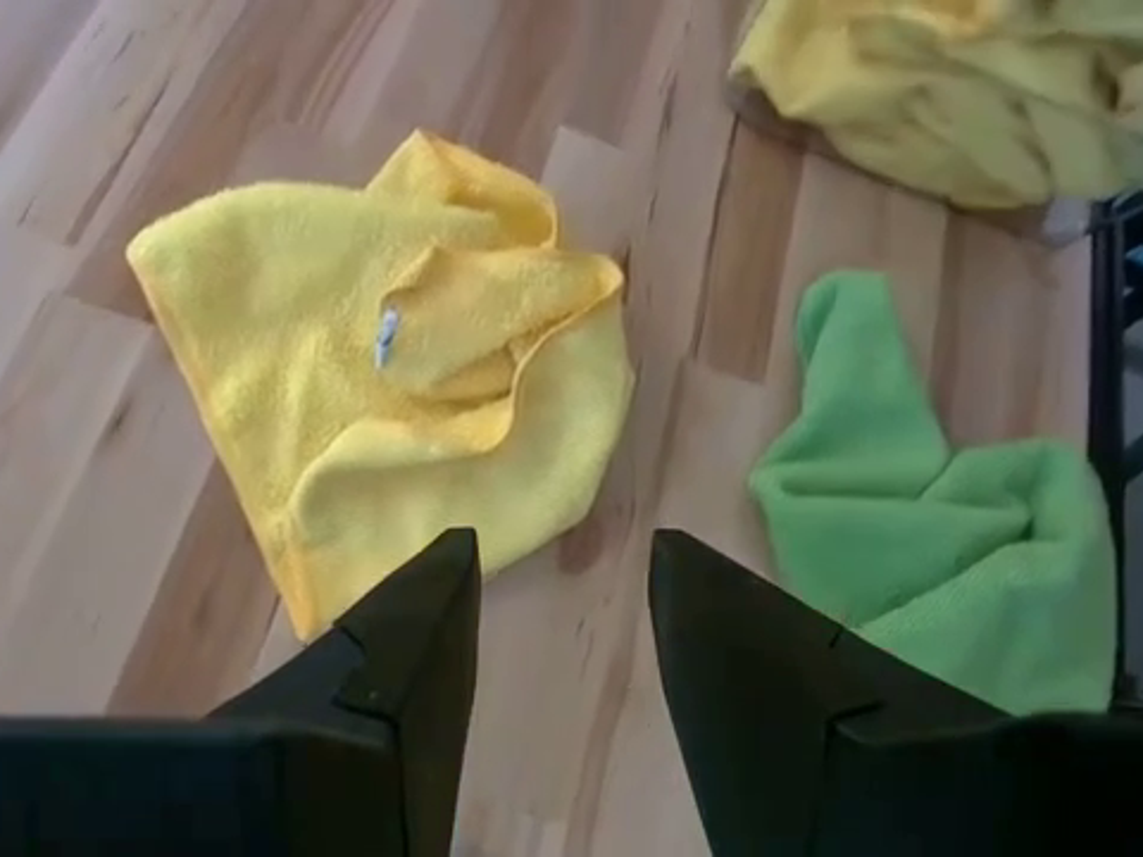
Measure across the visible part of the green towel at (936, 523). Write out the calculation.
Real size ≈ 18.1 cm
Edge pixels: (801, 403), (1113, 680)
Size in pixels = √((1113 − 801)² + (680 − 403)²) = 417 px
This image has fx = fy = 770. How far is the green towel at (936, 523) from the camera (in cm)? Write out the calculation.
Depth = focal length × real size / size in pixels = 770 × 18.1 / 417 = 33.4 cm
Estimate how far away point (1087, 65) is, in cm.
35.3
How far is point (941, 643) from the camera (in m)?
0.303
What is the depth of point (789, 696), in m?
0.067
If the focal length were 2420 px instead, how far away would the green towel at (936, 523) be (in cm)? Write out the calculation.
Depth = focal length × real size / size in pixels = 2420 × 18.1 / 417 = 105.0 cm
